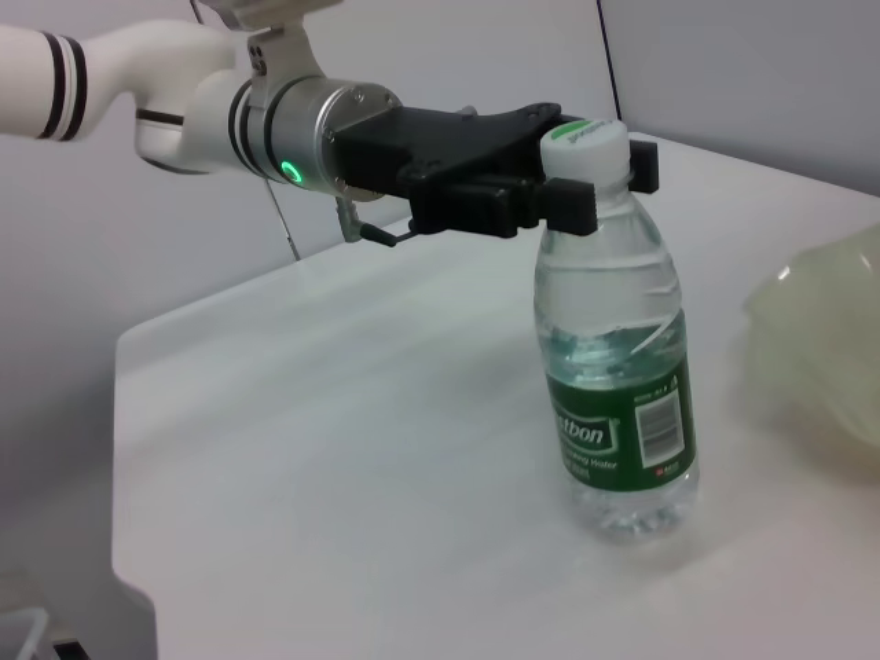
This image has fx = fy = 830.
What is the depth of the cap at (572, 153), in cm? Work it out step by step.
Actual size ≈ 3.3 cm
Endpoints: (541, 153), (629, 153)
Apparent size = 629 − 541 = 88 px
Distance = focal length × actual size / apparent size = 830 × 3.3 / 88 = 31.1 cm
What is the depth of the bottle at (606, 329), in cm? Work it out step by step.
Actual size ≈ 6.1 cm
Endpoints: (540, 340), (684, 318)
Apparent size = √((684 − 540)² + (340 − 318)²) = 146 px
Distance = focal length × actual size / apparent size = 830 × 6.1 / 146 = 34.7 cm
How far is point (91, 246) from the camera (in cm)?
80.6
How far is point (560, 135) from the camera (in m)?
0.325
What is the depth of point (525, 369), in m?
0.568
